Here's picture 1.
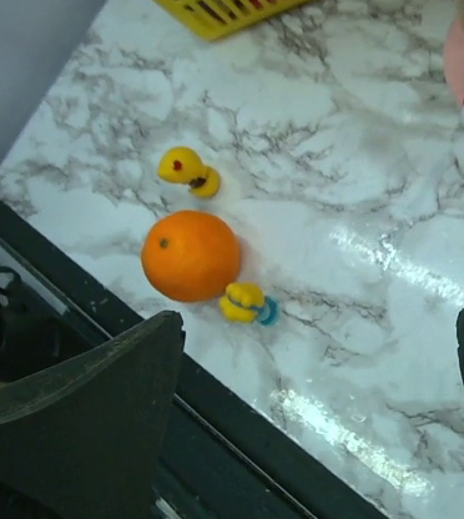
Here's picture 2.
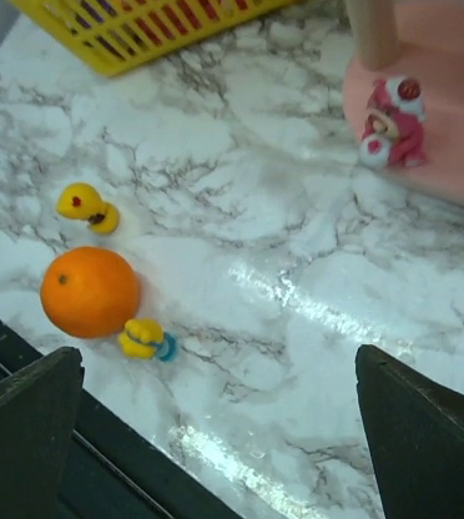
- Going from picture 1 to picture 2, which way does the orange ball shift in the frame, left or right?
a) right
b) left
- b
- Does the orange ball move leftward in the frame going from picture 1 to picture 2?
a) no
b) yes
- b
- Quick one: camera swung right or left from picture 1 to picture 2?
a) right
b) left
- a
